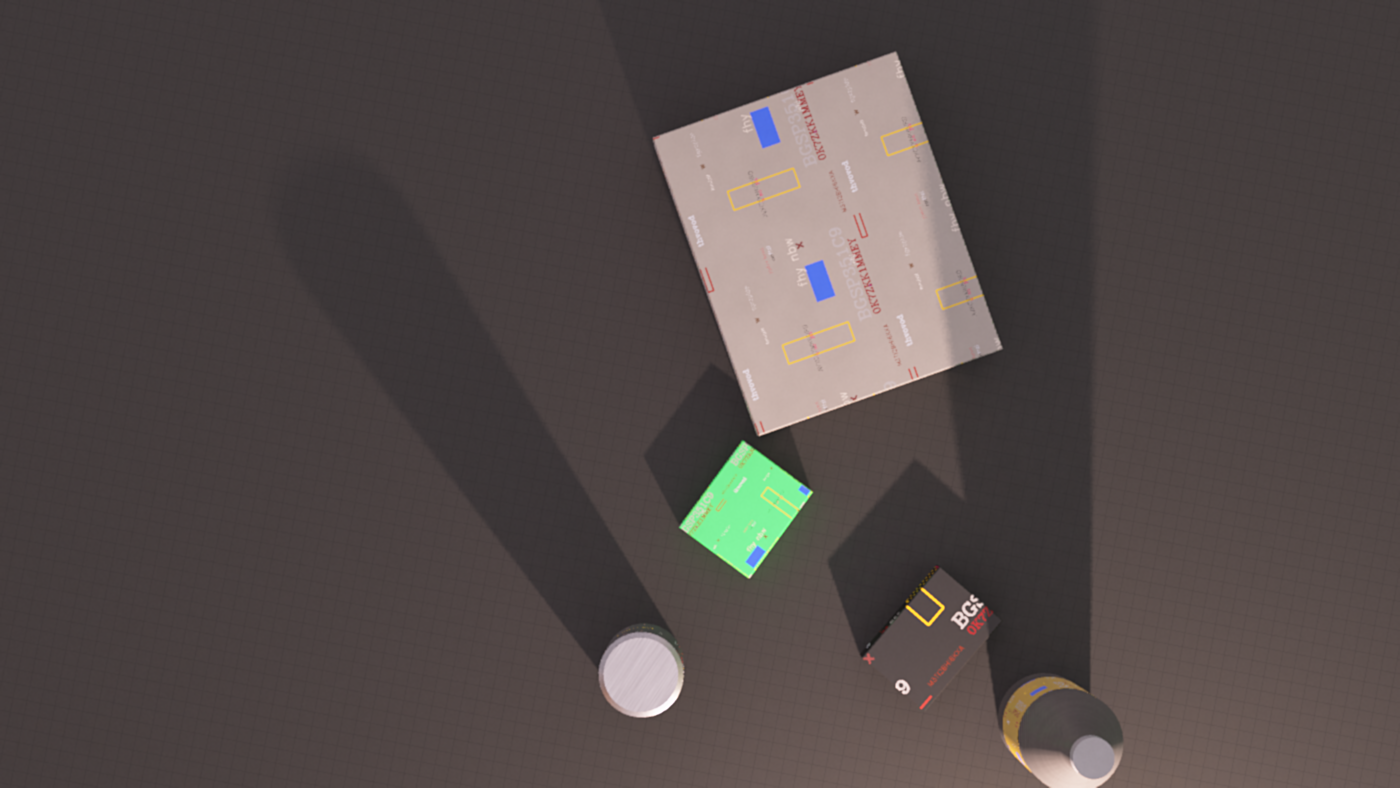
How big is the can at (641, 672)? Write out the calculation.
Physical size ≈ 7.1 cm
Opposite edges: (641, 624), (641, 716)
Apparent size = 716 - 624 = 92 px
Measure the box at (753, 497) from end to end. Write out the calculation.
Physical size ≈ 8.7 cm
Opposite edges: (714, 552), (777, 466)
Apparent size = √((777 - 714)² + (552 - 466)²) = 107 px
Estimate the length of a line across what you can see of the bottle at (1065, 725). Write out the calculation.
Physical size ≈ 7.3 cm
Opposite edges: (1026, 766), (1094, 697)
Apparent size = √((1094 - 1026)² + (766 - 697)²) = 97 px
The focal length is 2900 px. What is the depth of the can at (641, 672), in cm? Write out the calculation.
Distance from the camera = focal length · physical size / apparent size = 2900 · 7.1 / 92 = 223.8 cm
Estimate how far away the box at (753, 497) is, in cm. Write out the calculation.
Distance from the camera = focal length · physical size / apparent size = 2900 · 8.7 / 107 = 235.8 cm
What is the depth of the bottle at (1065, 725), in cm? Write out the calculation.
Distance from the camera = focal length · physical size / apparent size = 2900 · 7.3 / 97 = 218.2 cm
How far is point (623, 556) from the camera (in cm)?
237.8
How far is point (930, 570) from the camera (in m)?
2.378
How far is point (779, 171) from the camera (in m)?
2.322
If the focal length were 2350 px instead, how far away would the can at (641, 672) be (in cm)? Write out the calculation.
Distance from the camera = focal length · physical size / apparent size = 2350 · 7.1 / 92 = 181.4 cm
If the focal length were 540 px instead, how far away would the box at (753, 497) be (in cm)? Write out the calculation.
Distance from the camera = focal length · physical size / apparent size = 540 · 8.7 / 107 = 43.9 cm
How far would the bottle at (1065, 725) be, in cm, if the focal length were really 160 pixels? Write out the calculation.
Distance from the camera = focal length · physical size / apparent size = 160 · 7.3 / 97 = 12.0 cm
